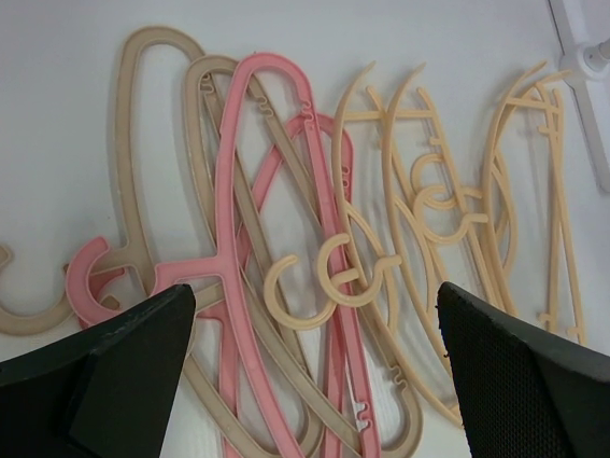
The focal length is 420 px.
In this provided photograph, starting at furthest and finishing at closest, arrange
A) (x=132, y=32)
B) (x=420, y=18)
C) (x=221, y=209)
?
(x=420, y=18) → (x=132, y=32) → (x=221, y=209)

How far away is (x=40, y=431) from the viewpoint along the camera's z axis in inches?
2.68

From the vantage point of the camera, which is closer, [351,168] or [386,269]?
[386,269]

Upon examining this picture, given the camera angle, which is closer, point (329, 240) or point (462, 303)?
point (462, 303)

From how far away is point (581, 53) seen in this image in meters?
0.55

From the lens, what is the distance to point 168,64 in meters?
0.41

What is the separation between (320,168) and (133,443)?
32.9 centimetres

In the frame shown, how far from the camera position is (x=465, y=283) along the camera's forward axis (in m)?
0.45

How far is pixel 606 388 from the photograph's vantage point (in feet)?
0.20

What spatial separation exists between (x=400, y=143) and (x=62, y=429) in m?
0.44

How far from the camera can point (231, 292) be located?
34.9 centimetres

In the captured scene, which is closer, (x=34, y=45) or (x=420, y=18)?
(x=34, y=45)

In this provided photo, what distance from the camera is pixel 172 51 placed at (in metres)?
0.41

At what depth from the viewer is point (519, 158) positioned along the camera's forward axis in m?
0.51

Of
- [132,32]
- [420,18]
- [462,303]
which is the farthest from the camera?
[420,18]

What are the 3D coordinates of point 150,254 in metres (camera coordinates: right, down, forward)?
(-0.130, 0.022, 0.353)

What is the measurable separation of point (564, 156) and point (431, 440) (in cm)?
39.2

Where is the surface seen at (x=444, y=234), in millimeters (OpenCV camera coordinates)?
(152, 6, 454)

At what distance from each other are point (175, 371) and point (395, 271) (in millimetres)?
323

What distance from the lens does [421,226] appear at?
17.38 inches

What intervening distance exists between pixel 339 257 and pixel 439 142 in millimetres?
196

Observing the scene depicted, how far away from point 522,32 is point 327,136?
350mm

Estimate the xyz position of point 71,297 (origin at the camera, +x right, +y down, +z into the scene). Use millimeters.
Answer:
(-174, 51, 312)
